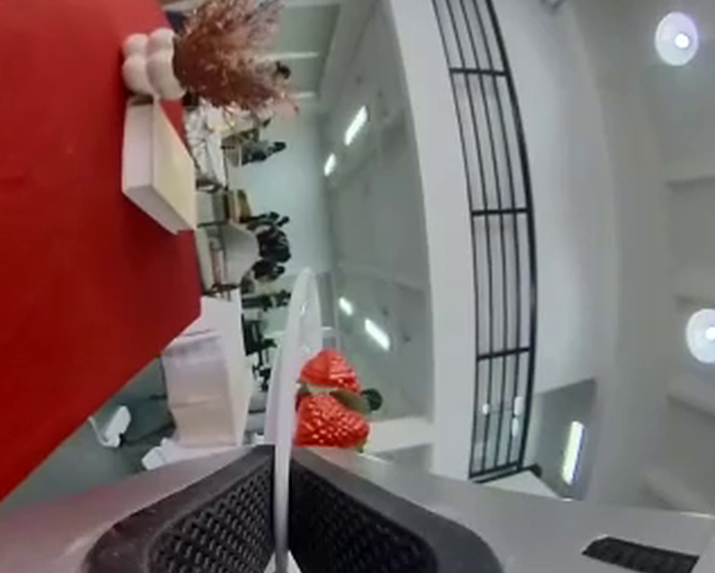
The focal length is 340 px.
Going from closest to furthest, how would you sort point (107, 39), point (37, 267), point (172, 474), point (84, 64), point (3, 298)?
1. point (172, 474)
2. point (3, 298)
3. point (37, 267)
4. point (84, 64)
5. point (107, 39)

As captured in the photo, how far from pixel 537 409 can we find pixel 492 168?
2.842 m

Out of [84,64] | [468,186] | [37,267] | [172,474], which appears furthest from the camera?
[468,186]

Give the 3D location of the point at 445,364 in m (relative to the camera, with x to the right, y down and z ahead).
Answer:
(0.925, 0.801, 3.584)

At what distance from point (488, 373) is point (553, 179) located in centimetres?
224.9

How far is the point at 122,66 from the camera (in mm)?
358

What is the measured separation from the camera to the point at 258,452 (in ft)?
0.309

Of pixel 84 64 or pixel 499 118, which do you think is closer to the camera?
pixel 84 64

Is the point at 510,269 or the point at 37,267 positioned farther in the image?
the point at 510,269

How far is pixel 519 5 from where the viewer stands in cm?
341.7

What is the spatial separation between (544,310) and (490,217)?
1.210 meters

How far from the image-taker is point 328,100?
17.648ft

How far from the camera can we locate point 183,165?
533mm

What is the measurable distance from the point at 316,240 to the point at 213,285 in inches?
132.15

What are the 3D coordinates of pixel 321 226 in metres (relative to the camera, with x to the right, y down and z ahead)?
(-0.573, -0.986, 5.563)

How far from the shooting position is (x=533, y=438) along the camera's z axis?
13.301 feet

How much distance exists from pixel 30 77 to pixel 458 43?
14.107ft

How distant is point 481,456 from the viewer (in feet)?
13.016

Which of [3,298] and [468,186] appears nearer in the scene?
[3,298]

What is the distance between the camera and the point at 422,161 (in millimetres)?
3325

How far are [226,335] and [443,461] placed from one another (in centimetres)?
325.9

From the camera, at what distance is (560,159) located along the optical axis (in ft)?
11.924

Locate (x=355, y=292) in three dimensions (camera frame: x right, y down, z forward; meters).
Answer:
(-0.030, 0.091, 5.534)
